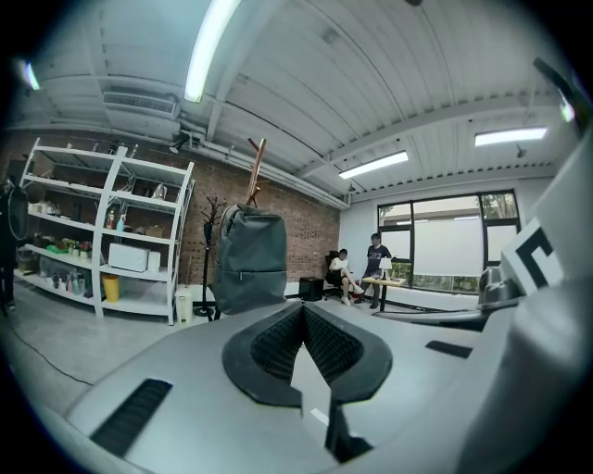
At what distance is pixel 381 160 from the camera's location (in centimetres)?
168.3

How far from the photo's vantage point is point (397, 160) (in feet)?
5.190

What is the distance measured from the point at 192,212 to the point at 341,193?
138.04 inches

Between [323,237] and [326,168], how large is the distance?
68.51 inches

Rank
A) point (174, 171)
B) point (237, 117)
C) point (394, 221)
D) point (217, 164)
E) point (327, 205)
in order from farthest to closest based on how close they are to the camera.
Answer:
point (327, 205), point (394, 221), point (217, 164), point (237, 117), point (174, 171)

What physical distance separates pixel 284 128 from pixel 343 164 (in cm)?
129.1

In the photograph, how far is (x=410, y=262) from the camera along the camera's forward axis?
271.4 cm

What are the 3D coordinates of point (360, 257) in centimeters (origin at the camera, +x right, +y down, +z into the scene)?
(162.2, 56.2, 346.9)

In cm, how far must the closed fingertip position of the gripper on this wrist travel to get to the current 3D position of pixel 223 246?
39.6

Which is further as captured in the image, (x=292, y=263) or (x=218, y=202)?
(x=292, y=263)

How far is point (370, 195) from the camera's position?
332.0 cm

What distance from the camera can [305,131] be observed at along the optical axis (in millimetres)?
1779

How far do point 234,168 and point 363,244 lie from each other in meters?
3.427

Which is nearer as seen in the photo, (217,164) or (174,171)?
(174,171)

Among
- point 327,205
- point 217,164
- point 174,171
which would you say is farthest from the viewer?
point 327,205

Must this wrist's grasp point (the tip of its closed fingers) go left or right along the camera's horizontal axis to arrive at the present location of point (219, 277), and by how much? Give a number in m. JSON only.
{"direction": "left", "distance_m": 0.260}

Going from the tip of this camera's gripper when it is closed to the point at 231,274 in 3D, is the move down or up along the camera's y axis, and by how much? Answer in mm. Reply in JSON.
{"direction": "down", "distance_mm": 66}

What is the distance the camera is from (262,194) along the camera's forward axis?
258.3 centimetres

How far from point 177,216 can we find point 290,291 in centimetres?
247.8

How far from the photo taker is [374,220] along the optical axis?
131.53 inches

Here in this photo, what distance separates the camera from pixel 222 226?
449mm

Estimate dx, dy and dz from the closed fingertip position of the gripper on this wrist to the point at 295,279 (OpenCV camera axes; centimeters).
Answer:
(-9.5, 90.1, 292.8)

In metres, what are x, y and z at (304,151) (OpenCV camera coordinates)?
(0.094, -1.505, 2.240)

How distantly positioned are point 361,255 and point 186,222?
381.0 cm

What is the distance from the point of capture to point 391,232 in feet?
10.264

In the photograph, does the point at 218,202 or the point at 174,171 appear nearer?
the point at 174,171

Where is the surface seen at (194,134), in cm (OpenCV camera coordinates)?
(-147.5, -143.7, 142.8)
